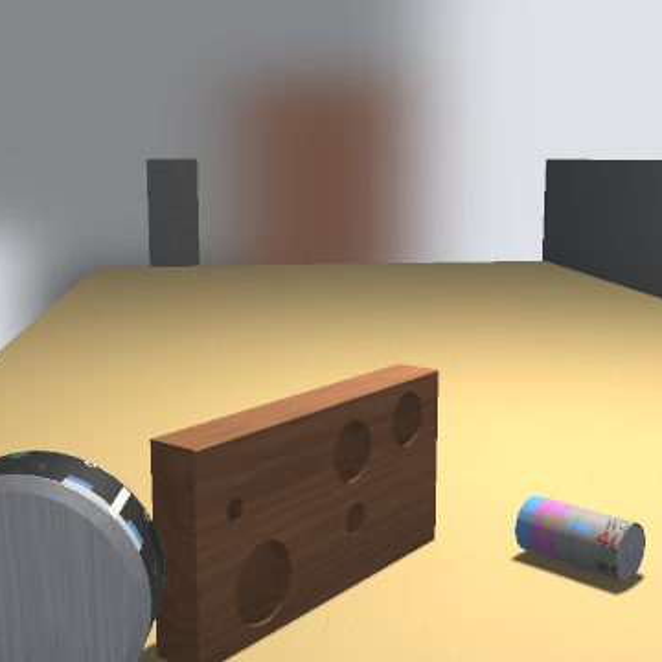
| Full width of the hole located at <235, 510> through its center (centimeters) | 0.9 |
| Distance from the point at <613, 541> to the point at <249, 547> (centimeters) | 16.4 |
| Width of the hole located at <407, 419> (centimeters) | 2.5 |
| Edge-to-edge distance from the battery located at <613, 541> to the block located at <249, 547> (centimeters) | 3.9 |
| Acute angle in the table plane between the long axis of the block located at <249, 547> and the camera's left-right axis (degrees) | 54 |
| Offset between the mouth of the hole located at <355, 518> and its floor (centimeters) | 0.7 |
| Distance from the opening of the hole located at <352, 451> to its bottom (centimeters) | 0.7 |
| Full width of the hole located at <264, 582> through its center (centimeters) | 3.3 |
